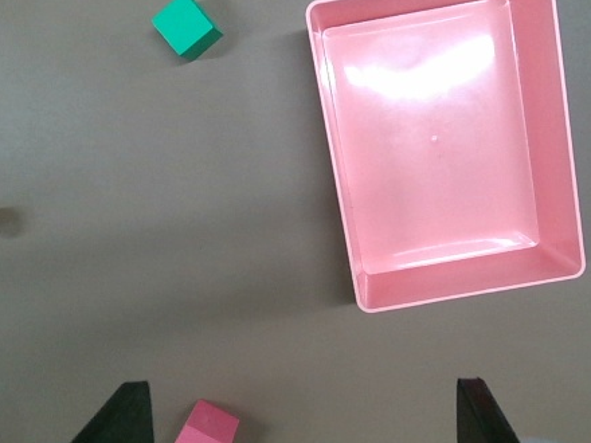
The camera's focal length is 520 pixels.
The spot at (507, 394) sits 654 millimeters from the camera.
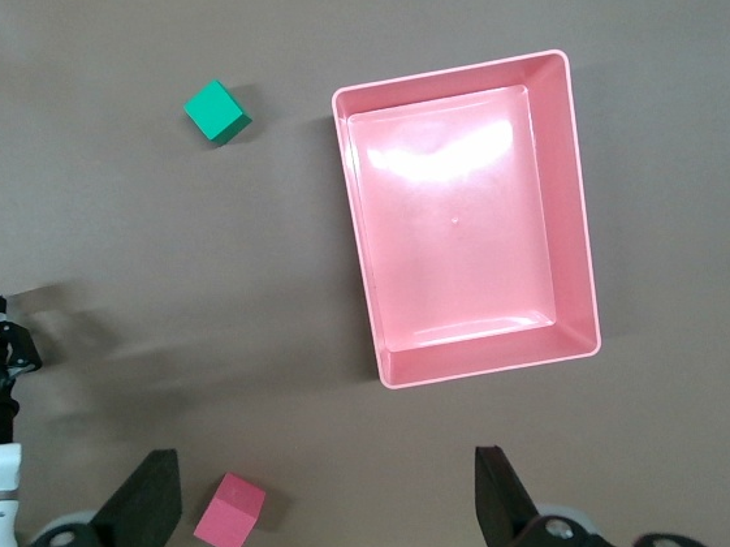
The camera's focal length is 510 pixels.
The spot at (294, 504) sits 679 millimeters from the camera.
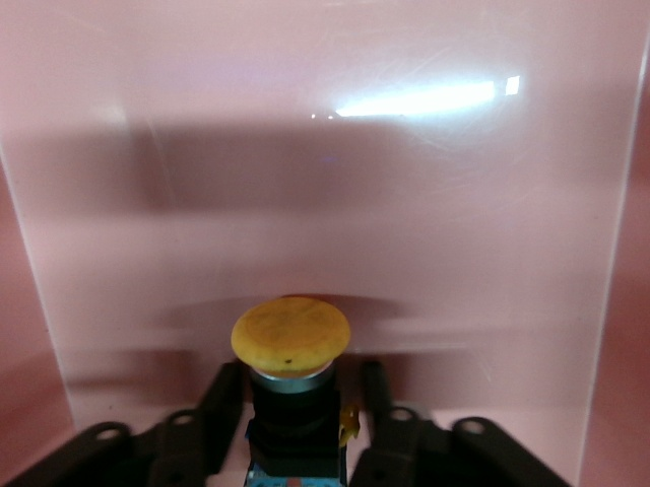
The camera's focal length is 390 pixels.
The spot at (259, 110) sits 129 millimeters from the camera.
